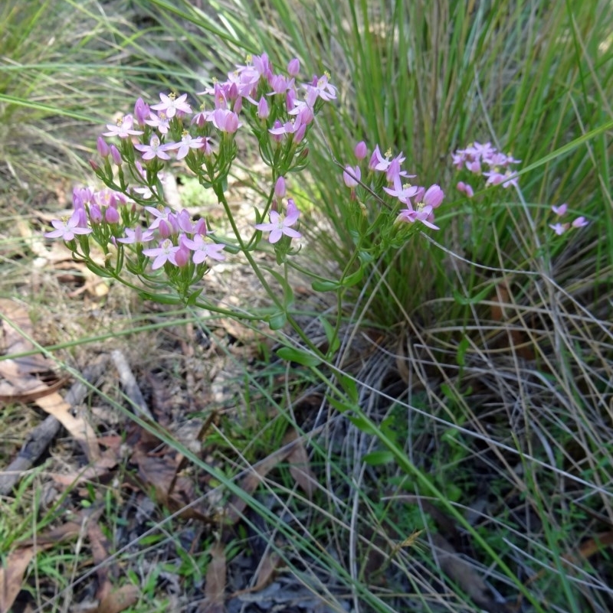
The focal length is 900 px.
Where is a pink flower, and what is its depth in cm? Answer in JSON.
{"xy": [281, 223], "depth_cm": 29.5}
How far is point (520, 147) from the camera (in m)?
0.40
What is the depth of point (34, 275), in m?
0.46
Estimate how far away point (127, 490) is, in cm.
39.0
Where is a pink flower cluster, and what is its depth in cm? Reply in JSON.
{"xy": [201, 154], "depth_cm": 29.6}
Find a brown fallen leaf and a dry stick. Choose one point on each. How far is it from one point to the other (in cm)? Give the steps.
Brown fallen leaf: pixel (168, 485), depth ~ 38.2 cm
Dry stick: pixel (131, 386), depth ~ 41.9 cm
Gap across the image ~ 4.5 cm
Depth gap = 41.9 - 38.2 = 3.7 cm
Distance = sqrt(gap across the image**2 + depth gap**2) = sqrt(4.5**2 + 3.7**2) = 5.8 cm
